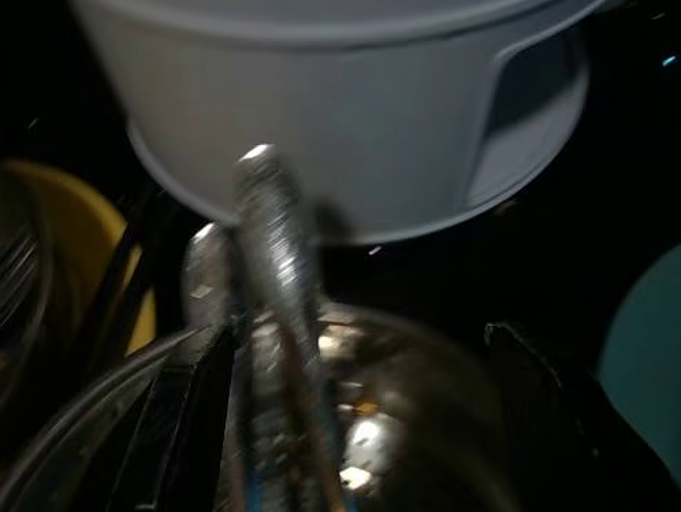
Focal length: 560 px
Estimate the camera's range to point <126, 362>.
A) 11.5 cm
B) 16.9 cm
-> B
Which is closer to the camera if you compare point <319, 108> and point <398, 196>?
A) point <398, 196>
B) point <319, 108>
-> B
Nearer to camera: point <417, 444>, or point <38, 471>?
A) point <38, 471>
B) point <417, 444>
-> A
